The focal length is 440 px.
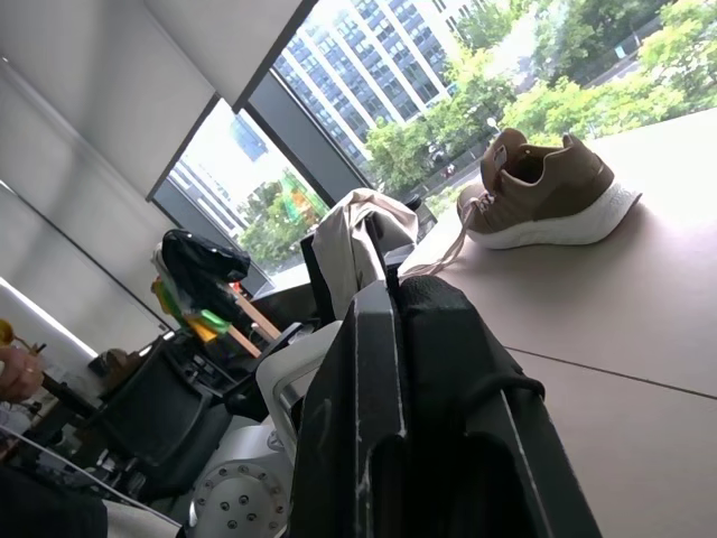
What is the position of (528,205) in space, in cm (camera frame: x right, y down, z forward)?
(19.3, -7.2, 49.6)

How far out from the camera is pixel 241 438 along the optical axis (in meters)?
0.273

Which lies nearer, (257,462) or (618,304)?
(257,462)

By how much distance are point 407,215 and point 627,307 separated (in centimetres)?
73.0

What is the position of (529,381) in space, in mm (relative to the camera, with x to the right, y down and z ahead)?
(25, 16, 64)

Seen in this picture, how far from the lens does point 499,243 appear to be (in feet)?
1.881

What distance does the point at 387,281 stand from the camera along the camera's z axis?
0.089m

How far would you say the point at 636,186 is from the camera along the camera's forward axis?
43.9 centimetres

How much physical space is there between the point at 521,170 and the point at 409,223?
56.7 cm

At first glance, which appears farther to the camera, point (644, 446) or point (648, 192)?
point (648, 192)

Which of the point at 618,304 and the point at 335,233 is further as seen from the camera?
the point at 335,233

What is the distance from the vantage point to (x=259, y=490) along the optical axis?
25.5 centimetres

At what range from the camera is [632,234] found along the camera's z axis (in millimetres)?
440

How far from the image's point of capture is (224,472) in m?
0.254

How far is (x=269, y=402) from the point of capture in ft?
0.598

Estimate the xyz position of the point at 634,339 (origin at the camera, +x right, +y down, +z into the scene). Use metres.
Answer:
(0.220, 0.054, 0.348)

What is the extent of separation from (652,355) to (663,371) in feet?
0.056

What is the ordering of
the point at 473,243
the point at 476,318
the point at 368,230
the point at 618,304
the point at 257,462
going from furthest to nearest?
the point at 368,230 → the point at 473,243 → the point at 618,304 → the point at 257,462 → the point at 476,318

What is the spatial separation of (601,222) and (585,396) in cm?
18.7

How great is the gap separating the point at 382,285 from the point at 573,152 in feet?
1.423

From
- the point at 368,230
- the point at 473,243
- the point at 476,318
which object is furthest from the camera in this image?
the point at 368,230

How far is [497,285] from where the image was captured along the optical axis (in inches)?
21.11
